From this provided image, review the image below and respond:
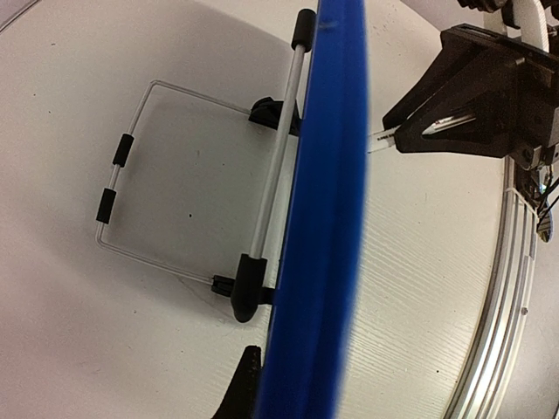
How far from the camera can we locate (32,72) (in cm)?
22.9

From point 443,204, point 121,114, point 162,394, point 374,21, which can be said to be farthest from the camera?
point 374,21

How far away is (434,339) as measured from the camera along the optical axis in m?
0.263

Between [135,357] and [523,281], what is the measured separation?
1.592 ft

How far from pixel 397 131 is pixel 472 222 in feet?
0.862

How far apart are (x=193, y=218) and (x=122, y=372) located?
0.140 meters

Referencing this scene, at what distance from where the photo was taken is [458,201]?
1.058 ft

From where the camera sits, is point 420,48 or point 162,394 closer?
point 162,394

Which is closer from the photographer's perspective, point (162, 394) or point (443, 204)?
point (162, 394)

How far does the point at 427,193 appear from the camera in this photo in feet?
1.016

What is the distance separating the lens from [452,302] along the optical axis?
0.922ft

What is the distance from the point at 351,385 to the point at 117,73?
1.230ft

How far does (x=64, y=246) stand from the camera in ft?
0.661

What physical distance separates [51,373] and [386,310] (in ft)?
1.001

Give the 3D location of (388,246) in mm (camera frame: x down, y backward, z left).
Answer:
(42, -276, -114)

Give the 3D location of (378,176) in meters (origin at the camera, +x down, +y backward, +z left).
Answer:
(-0.029, -0.295, -0.111)

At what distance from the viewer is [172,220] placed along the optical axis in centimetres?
23.3

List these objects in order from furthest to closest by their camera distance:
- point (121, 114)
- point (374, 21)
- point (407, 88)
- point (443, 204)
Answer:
point (374, 21)
point (407, 88)
point (443, 204)
point (121, 114)

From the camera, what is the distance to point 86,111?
23.5 cm

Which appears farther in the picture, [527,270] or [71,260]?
[527,270]

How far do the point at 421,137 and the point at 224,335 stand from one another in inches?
7.79

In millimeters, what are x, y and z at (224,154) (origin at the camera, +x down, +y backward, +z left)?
(-44, -260, 42)

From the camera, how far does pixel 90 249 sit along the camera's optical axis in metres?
0.207
